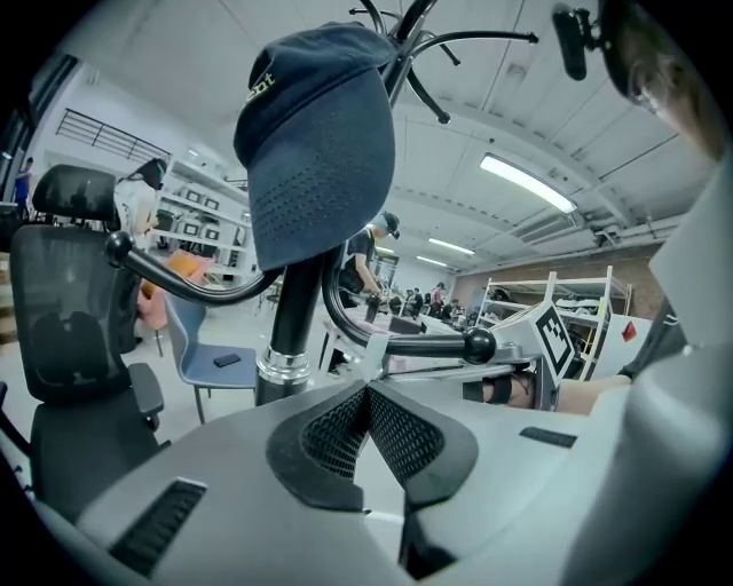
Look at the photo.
**Question:** What is the depth value of the coat rack at (297, 308) (metres)? Format: JSON
**Answer:** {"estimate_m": 0.12}

**Question:** Point to a chrome collar. Format: JSON
**Answer:** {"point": [280, 369]}

**Question:** How far away from the viewer does pixel (237, 239) sit (metres)? Format: JSON
**Answer:** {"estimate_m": 4.08}

**Question:** How far away does the dark blue cap at (321, 148) sit from the point where this was shot (metres)? Format: JSON
**Answer:** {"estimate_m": 0.07}

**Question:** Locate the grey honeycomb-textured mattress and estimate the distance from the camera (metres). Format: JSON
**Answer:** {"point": null, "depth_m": null}

